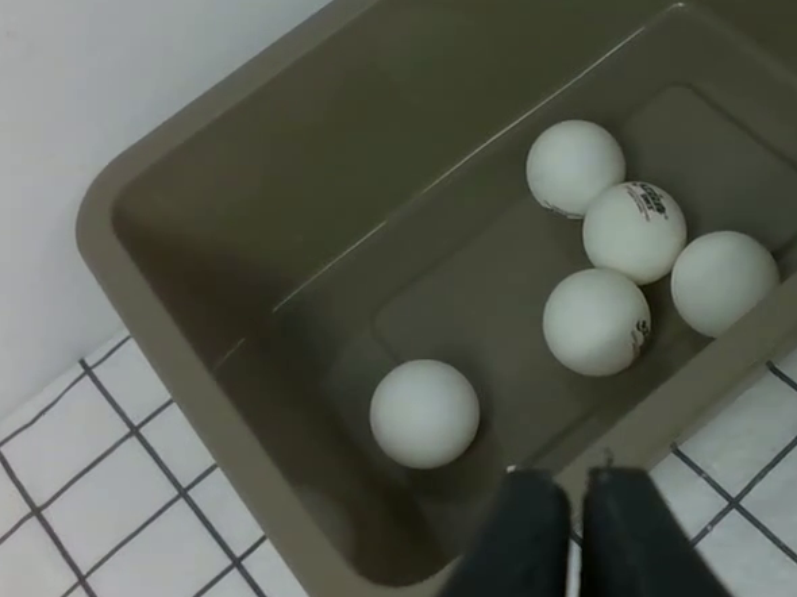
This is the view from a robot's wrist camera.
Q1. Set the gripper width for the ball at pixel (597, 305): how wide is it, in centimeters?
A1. Around 3.7cm, I'd say.

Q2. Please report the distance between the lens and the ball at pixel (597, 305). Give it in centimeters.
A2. Maybe 43.3cm.

